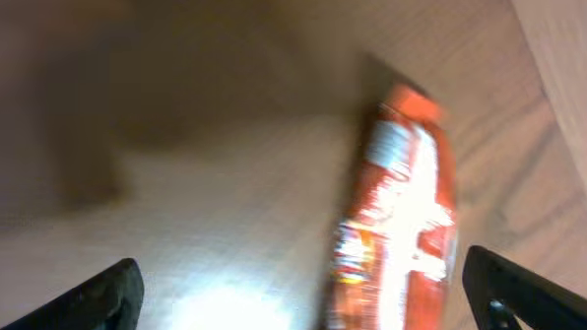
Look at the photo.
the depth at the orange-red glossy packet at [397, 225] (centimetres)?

Depth: 16.2cm.

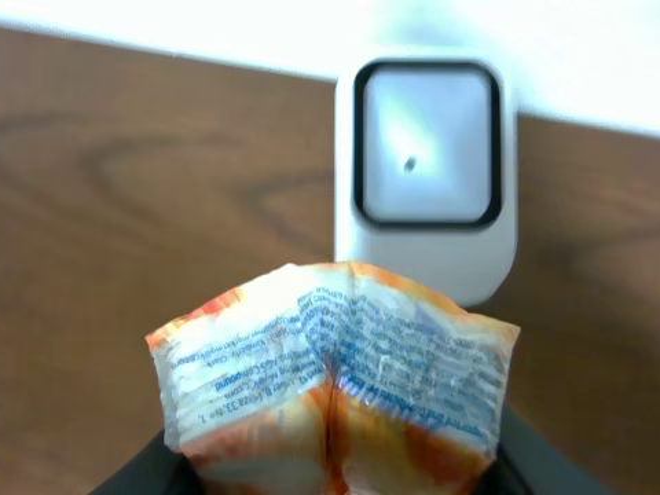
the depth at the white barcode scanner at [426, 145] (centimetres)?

Depth: 22.2cm.

